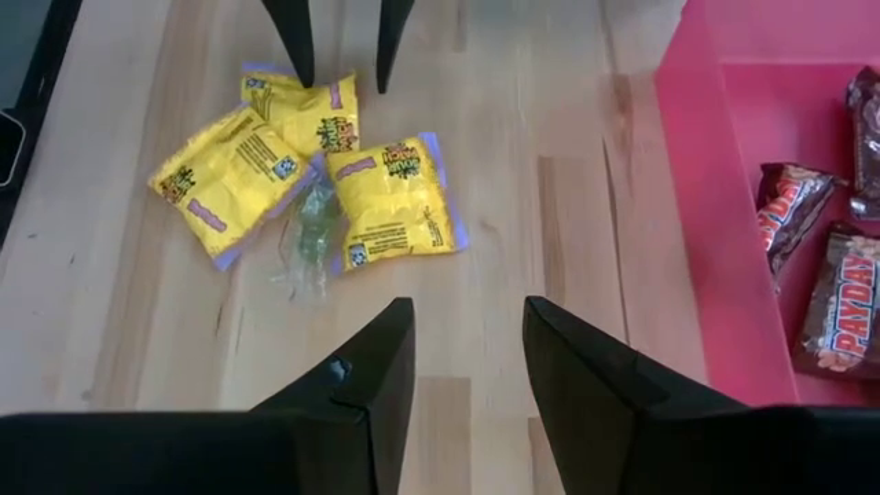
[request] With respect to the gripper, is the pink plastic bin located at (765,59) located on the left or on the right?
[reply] right
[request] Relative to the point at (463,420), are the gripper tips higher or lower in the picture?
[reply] higher
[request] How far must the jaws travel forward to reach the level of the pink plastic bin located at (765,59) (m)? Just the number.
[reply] 0.236
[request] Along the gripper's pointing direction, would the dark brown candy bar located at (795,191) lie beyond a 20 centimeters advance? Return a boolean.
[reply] false
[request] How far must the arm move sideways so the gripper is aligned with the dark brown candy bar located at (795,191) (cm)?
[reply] 18.5 to the right
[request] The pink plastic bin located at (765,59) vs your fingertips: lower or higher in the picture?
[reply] higher
